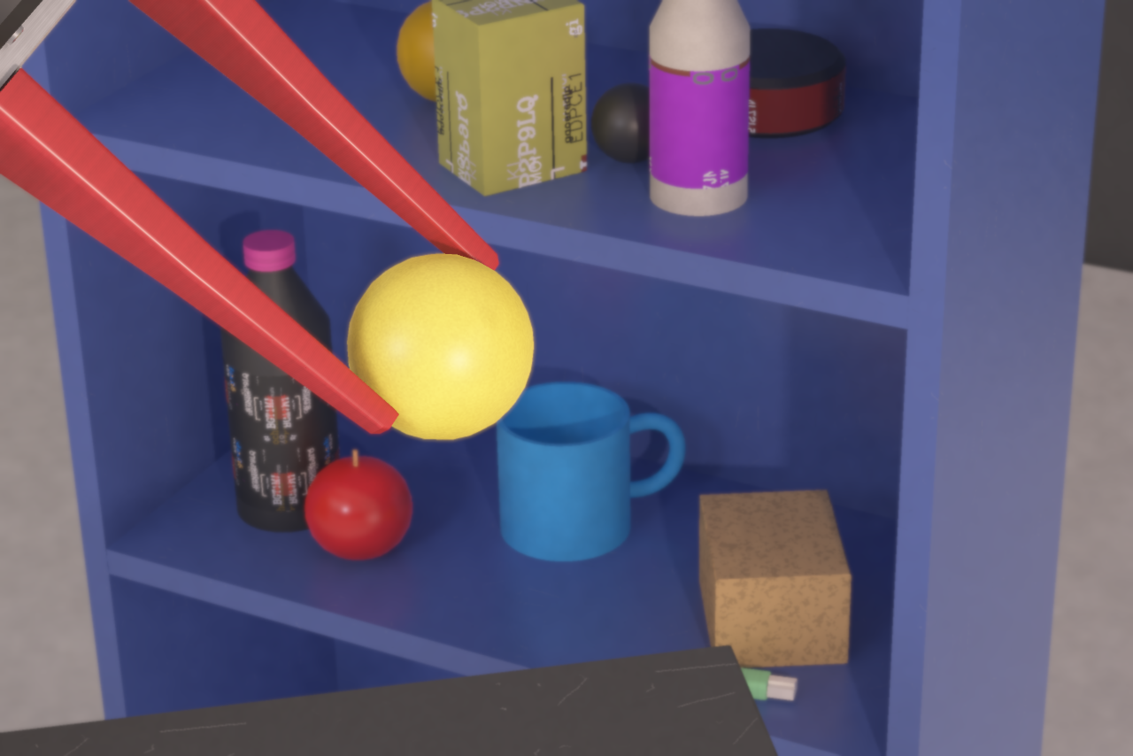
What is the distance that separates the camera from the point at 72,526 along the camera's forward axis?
8.851ft

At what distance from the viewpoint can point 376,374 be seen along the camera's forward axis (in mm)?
574

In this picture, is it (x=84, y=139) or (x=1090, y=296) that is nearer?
(x=84, y=139)

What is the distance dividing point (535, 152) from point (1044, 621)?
1.468ft

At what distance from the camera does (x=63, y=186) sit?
546 mm

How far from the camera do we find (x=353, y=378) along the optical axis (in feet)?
1.873

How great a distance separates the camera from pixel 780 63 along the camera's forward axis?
140.3cm

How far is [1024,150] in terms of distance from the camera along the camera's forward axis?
4.236 feet

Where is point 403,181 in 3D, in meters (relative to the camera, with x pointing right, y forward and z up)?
(-0.037, 0.589, 0.045)

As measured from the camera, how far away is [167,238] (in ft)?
1.810

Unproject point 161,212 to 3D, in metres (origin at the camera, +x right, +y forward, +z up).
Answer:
(-0.087, 0.552, 0.036)

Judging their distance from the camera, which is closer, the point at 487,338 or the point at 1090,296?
the point at 487,338

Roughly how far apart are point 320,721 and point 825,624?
503 mm

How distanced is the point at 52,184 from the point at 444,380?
95 millimetres

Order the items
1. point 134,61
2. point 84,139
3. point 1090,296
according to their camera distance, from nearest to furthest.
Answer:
point 84,139 < point 134,61 < point 1090,296

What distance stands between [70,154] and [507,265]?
109.6 cm

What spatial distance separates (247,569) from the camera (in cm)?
154.3

